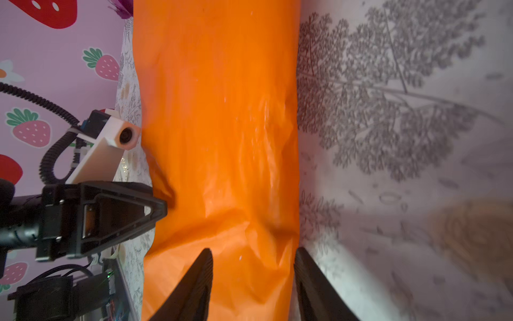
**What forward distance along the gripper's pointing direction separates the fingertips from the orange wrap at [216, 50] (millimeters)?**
86 millimeters in the pointing direction.

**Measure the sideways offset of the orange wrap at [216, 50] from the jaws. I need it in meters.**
For the orange wrap at [216, 50]: 0.024 meters left.

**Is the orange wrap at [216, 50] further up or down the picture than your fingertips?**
The orange wrap at [216, 50] is further up in the picture.

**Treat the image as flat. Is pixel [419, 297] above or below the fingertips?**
Pixel [419, 297] appears below the fingertips in the image.

